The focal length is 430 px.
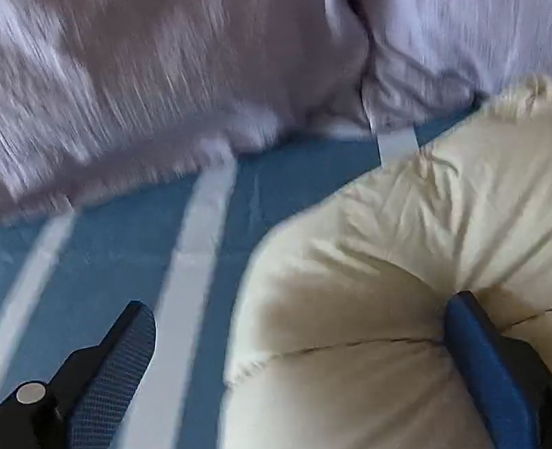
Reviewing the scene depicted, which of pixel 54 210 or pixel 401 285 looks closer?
pixel 401 285

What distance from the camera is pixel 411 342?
9.9cm

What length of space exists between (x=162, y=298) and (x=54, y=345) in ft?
0.247

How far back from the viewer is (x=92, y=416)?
7.5cm

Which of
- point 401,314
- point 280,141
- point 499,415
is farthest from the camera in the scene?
point 280,141

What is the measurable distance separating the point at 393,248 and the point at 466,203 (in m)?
0.024

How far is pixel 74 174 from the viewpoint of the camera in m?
0.287

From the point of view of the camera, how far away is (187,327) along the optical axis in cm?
21.4

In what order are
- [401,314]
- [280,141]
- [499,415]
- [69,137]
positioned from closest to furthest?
[499,415] < [401,314] < [69,137] < [280,141]

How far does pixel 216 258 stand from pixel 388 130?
6.03 inches

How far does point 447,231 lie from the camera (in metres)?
0.108

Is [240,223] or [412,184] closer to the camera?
[412,184]

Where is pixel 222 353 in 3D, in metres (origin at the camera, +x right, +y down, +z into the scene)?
(-0.026, 0.063, 0.199)

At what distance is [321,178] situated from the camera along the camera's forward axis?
10.88 inches

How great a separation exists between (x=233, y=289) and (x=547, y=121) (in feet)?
0.567

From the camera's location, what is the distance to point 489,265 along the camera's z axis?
10.2cm

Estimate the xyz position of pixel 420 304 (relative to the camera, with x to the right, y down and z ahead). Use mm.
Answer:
(37, 21, 103)

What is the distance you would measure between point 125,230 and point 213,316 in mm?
107

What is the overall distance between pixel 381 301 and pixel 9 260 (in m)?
0.305

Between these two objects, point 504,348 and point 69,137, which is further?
point 69,137

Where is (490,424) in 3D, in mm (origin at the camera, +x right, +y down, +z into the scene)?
(44, 44, 75)

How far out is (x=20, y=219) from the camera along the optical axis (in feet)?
1.044

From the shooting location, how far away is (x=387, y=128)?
29.4cm
